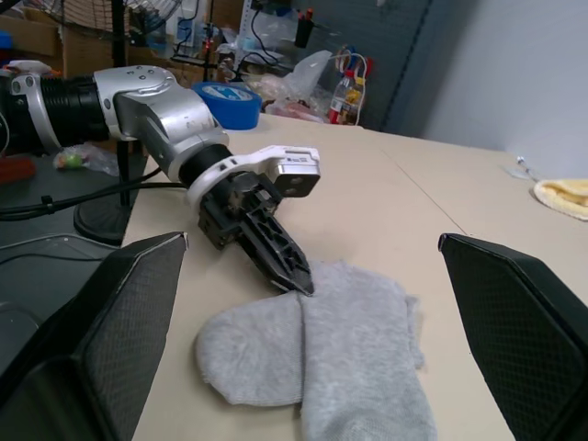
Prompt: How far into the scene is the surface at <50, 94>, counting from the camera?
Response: About 27.5 cm

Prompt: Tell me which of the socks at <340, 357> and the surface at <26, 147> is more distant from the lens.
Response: The surface at <26, 147>

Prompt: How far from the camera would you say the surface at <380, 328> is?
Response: About 25.0 cm

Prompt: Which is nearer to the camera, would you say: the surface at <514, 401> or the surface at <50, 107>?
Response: The surface at <514, 401>

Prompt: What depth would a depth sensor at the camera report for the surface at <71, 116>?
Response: About 28.2 cm

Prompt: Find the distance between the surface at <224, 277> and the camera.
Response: About 28.7 cm

